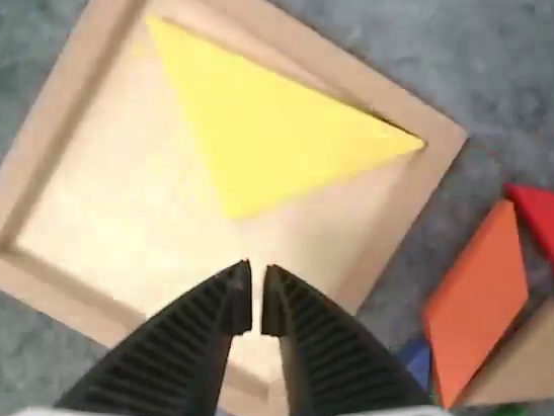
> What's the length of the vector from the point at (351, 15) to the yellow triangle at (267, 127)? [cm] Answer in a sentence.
The distance separating the point at (351, 15) and the yellow triangle at (267, 127) is roughly 4.7 cm.
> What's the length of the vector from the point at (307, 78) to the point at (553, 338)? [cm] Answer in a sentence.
The distance separating the point at (307, 78) and the point at (553, 338) is roughly 12.6 cm.
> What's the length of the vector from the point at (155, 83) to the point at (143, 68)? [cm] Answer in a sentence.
The distance separating the point at (155, 83) and the point at (143, 68) is roughly 0.6 cm.
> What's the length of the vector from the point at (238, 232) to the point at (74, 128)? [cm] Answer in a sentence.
The distance separating the point at (238, 232) and the point at (74, 128) is roughly 6.6 cm.
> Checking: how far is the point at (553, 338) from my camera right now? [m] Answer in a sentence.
From where the picture was taken, the point at (553, 338) is about 0.162 m away.
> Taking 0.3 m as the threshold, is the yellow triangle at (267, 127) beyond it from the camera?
no
